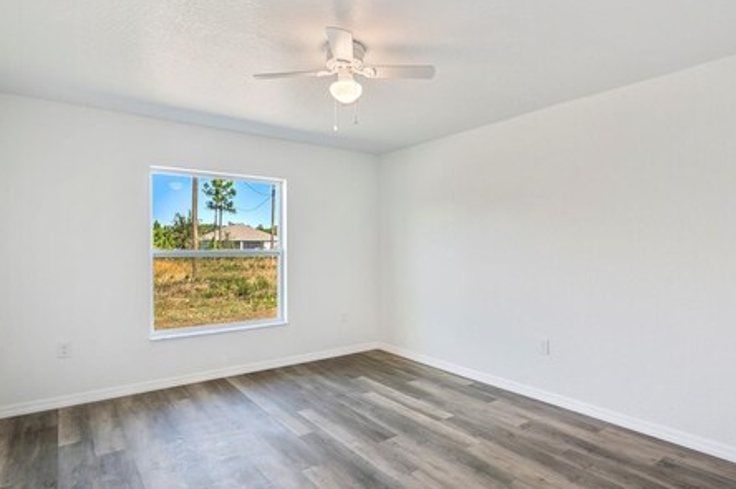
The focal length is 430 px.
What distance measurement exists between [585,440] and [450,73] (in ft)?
8.79

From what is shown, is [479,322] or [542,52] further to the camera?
[479,322]

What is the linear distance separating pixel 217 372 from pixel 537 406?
3.03 meters

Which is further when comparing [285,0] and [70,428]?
[70,428]

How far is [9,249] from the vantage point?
11.4 ft

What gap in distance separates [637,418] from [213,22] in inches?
147

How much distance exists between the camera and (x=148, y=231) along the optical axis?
4.04 metres

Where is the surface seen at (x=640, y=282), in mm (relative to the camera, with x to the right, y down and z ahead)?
(1977, 274, 3012)

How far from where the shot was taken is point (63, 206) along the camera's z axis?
3677 mm

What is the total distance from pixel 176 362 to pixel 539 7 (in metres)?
4.10

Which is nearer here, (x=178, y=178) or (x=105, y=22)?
(x=105, y=22)

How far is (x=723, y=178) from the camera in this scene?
2608mm

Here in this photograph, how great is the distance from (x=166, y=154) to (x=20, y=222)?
4.03ft

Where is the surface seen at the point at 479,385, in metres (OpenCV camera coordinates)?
(1.08, 1.35, 4.08)

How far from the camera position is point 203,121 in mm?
4114

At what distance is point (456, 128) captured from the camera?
4.26 m

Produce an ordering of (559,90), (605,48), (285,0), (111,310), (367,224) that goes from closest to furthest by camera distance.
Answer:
(285,0), (605,48), (559,90), (111,310), (367,224)

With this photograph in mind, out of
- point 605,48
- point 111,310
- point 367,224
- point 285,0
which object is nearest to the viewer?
point 285,0

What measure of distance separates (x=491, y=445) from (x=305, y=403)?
5.09ft

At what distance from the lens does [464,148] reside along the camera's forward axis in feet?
14.4

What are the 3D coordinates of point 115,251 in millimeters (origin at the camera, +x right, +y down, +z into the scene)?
(-2214, 55, 3896)

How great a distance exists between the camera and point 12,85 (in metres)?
3.27

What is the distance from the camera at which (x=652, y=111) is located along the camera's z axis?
2926 mm
